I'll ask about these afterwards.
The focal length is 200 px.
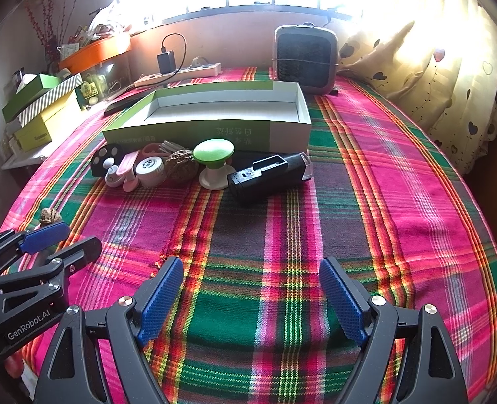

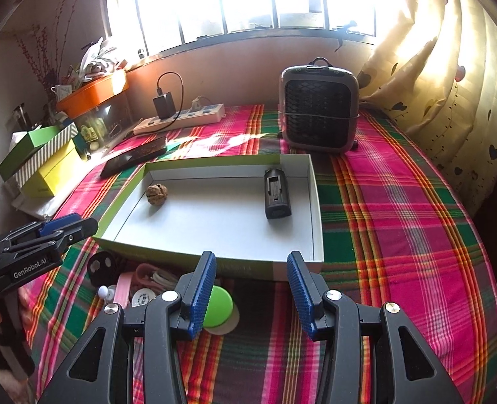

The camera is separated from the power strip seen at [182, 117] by 452 mm.
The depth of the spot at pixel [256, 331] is 136 mm.
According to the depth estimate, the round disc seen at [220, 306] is 128 mm from the camera.
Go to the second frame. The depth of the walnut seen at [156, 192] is 240 mm.
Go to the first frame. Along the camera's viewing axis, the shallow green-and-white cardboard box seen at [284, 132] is 178 mm out.
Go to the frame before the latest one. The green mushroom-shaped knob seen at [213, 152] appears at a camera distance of 152 mm.
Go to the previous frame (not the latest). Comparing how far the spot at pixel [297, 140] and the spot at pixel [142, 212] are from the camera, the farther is the spot at pixel [297, 140].
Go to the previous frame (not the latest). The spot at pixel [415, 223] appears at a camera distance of 131 mm.
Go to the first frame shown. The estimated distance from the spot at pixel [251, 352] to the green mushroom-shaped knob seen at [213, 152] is 137 mm.
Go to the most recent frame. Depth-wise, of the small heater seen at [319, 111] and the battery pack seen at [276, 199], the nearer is the battery pack.
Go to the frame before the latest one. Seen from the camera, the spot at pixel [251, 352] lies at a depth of 86 mm.
